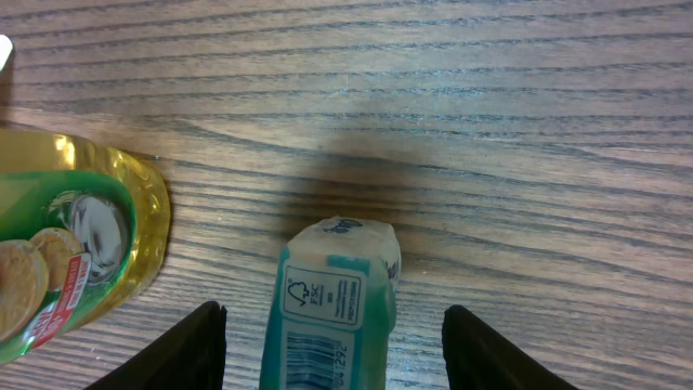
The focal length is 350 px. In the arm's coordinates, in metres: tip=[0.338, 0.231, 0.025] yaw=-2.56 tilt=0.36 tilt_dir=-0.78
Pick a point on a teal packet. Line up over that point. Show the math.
Teal packet: pixel (332, 313)
Where the gripper would land: (342, 322)
Offset right in the picture ≈ -0.001 m
Offset up in the picture ≈ 0.011 m
Picture right, in the arm's axes = (cos(yaw), sin(yaw)) = (cos(-2.56), sin(-2.56)) = (-0.836, -0.549)
Picture up, in the arm's axes = (-sin(yaw), cos(yaw)) = (0.549, -0.836)
Move = offset right × picture right + offset up × picture up = -0.001 × (-0.836, -0.549) + 0.011 × (0.549, -0.836) = (0.007, -0.009) m
New position = tip + move = (0.338, 0.231) + (0.007, -0.009) = (0.345, 0.222) m
Distance to move = √(0.007² + (-0.009)²) = 0.011 m
Lined up before moving (within 0.02 m)? 0.011 < 0.02, so yes
